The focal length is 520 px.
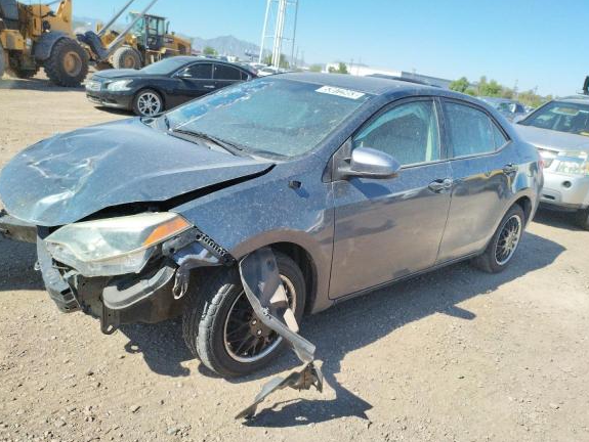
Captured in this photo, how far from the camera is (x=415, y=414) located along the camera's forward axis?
116 inches

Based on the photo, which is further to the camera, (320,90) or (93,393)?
(320,90)

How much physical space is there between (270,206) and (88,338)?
1.43 metres

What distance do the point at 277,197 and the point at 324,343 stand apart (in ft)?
3.92

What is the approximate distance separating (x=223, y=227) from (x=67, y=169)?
3.54ft

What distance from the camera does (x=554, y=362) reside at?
3748 mm

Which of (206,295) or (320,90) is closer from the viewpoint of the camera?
(206,295)

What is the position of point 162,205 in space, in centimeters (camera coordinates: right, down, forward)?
(-67, -8, 264)

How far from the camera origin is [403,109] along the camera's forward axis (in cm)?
368

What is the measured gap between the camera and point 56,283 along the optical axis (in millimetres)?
2593

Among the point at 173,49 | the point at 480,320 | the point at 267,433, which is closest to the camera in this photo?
the point at 267,433

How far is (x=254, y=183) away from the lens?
111 inches

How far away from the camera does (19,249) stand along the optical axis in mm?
4126

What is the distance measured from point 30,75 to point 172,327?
17531 mm

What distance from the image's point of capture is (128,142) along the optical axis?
322cm

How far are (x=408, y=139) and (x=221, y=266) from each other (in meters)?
1.75

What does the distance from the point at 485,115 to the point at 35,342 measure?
154 inches

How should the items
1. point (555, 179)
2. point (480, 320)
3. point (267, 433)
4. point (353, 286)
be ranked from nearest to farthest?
point (267, 433)
point (353, 286)
point (480, 320)
point (555, 179)

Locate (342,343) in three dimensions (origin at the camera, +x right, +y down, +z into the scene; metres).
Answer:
(0.33, 0.84, 3.53)

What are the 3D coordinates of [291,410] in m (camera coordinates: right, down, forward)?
(-0.02, 1.05, 2.84)

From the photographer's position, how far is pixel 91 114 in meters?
12.1

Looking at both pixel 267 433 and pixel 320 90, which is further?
pixel 320 90

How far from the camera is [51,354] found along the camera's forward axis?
2981 millimetres
